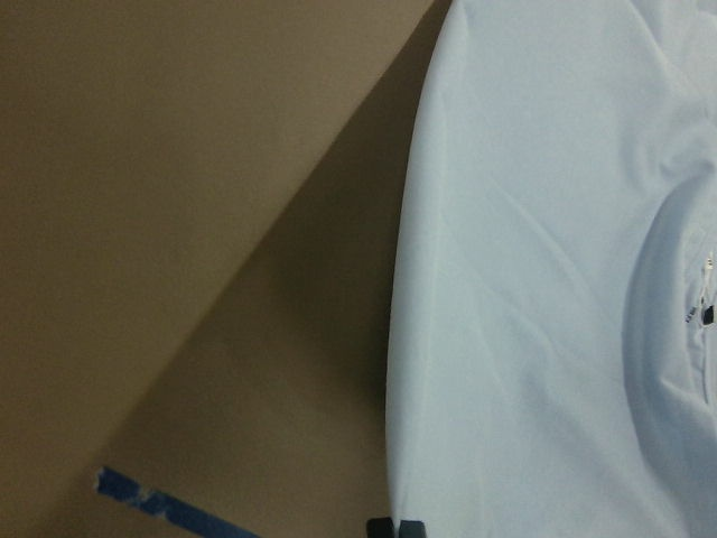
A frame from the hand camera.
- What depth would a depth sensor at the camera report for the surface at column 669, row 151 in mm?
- 399 millimetres
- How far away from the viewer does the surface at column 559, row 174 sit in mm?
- 340 millimetres
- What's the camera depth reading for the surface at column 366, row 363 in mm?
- 276 millimetres
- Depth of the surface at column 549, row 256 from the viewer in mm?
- 339 millimetres
